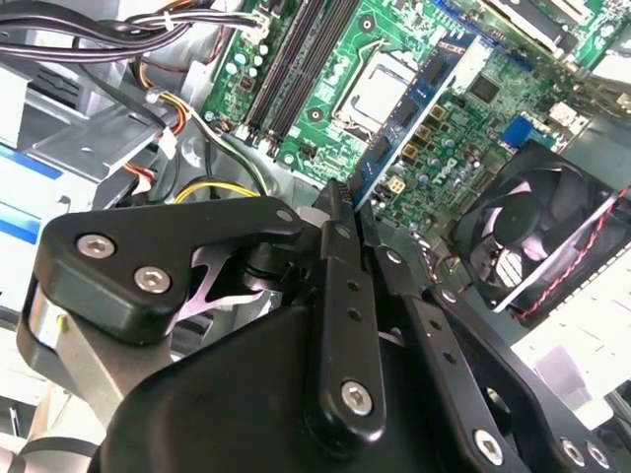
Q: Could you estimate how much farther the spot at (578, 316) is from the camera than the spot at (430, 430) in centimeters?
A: Approx. 14.0 centimeters.
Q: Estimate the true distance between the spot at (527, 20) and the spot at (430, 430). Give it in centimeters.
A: Approx. 23.4 centimeters.
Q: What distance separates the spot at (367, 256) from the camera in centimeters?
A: Approx. 13.0 centimeters.
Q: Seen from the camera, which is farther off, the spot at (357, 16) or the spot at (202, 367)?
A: The spot at (357, 16).
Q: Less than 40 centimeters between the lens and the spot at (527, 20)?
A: Yes.
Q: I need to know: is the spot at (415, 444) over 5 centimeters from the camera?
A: Yes.
